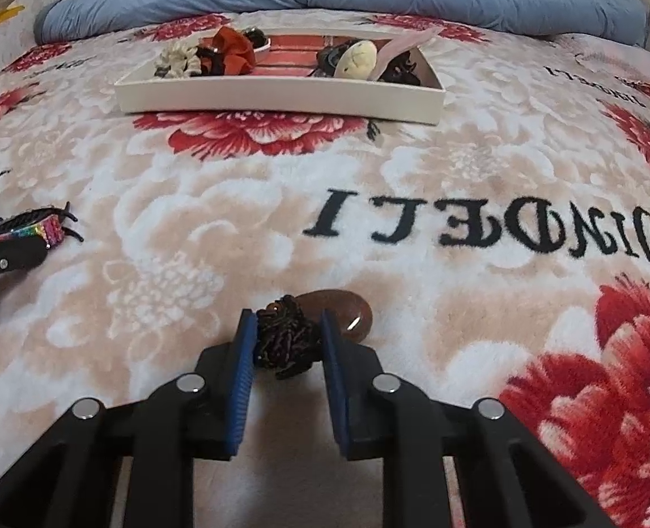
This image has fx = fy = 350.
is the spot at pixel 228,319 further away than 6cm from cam yes
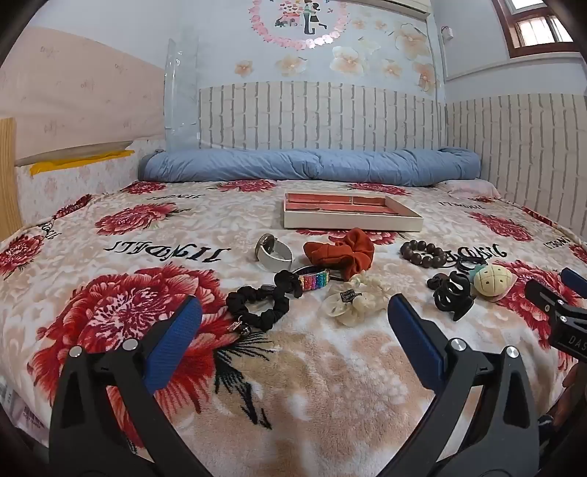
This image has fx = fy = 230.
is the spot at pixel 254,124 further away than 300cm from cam no
